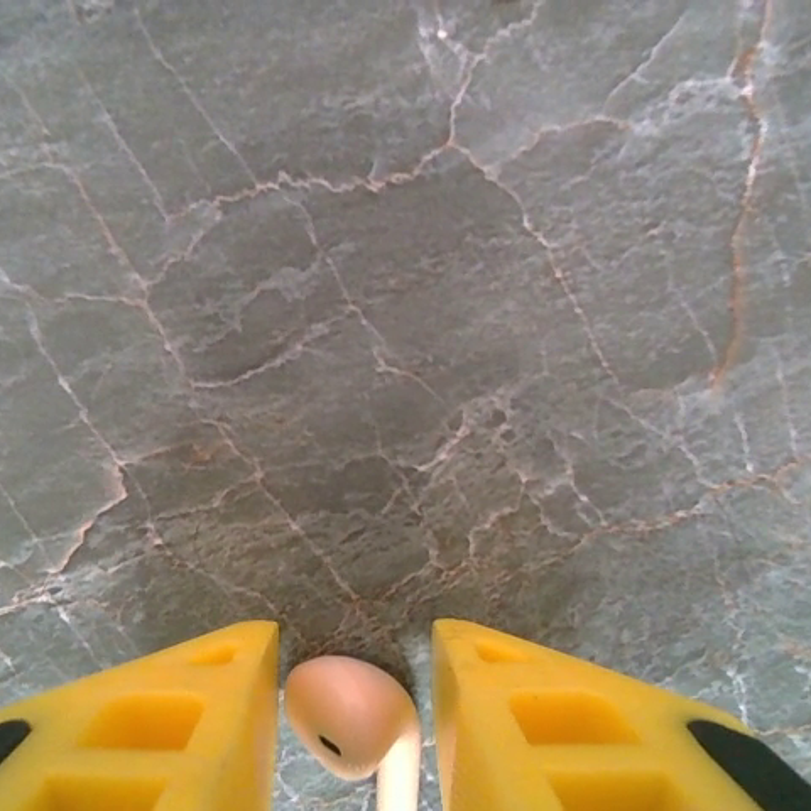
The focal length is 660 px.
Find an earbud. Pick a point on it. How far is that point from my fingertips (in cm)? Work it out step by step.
Where the fingertips would meet: at (357, 648), depth ≈ 9.3 cm
Earbud: at (350, 710), depth ≈ 8.7 cm
Forward = object depth - fingertip depth = 8.7 - 9.3 = -0.6 cm
Right of the fingertips ≈ -0.1 cm
Down from the fingertips ≈ 0.6 cm
Total distance = sqrt(forward^2 + right^2 + down^2) = sqrt((-0.6)^2 + (-0.1)^2 + 0.6^2) = 0.9 cm
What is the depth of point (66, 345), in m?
0.081
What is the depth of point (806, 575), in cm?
8.8
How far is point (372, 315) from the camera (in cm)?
8.0
